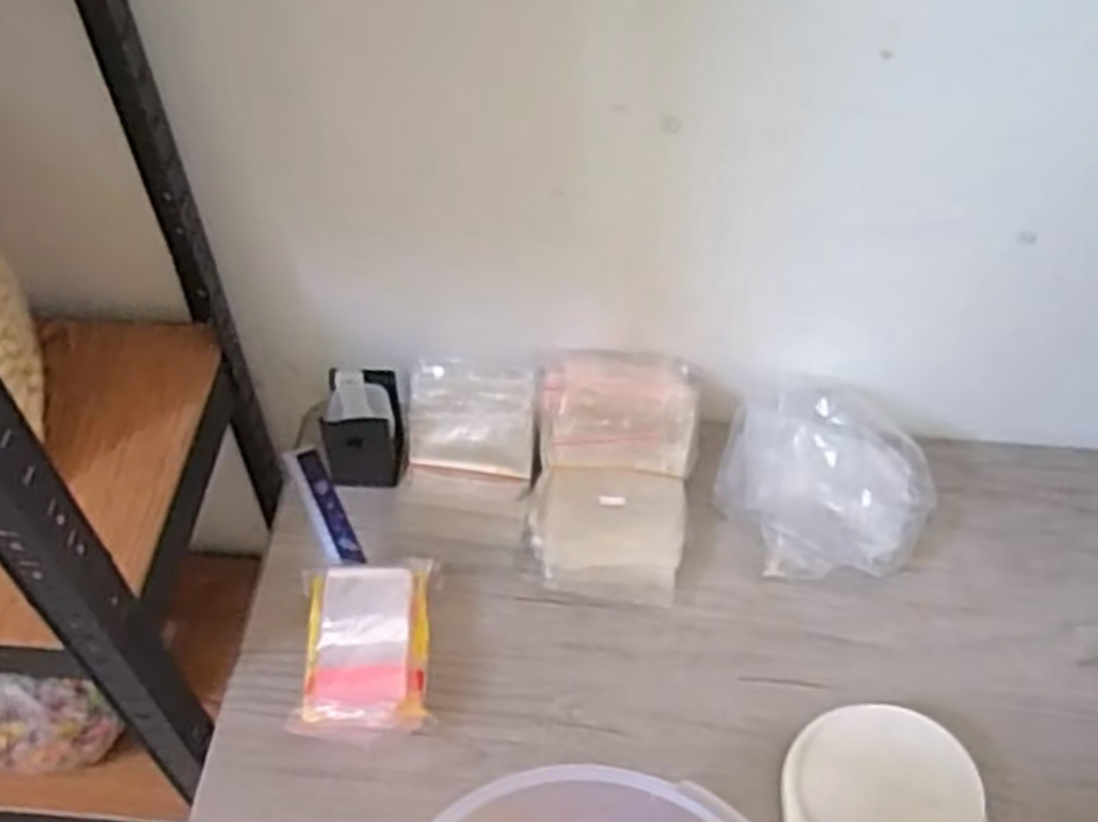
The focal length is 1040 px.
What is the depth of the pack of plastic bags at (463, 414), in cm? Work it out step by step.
Edges: (406, 421), (535, 421)
Actual size: about 10.5 cm
Size in pixels = 535 - 406 = 129 px
Depth = focal length * actual size / size in pixels = 1040 * 10.5 / 129 = 84.7 cm
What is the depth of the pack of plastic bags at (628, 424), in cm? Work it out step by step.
Edges: (537, 415), (699, 415)
Actual size: about 12.8 cm
Size in pixels = 699 - 537 = 162 px
Depth = focal length * actual size / size in pixels = 1040 * 12.8 / 162 = 82.2 cm
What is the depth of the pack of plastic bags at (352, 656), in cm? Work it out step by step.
Edges: (361, 566), (361, 729)
Actual size: about 11.7 cm
Size in pixels = 729 - 566 = 163 px
Depth = focal length * actual size / size in pixels = 1040 * 11.7 / 163 = 74.7 cm
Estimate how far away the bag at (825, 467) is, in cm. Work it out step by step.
Edges: (714, 481), (933, 481)
Actual size: about 16.8 cm
Size in pixels = 933 - 714 = 219 px
Depth = focal length * actual size / size in pixels = 1040 * 16.8 / 219 = 79.8 cm
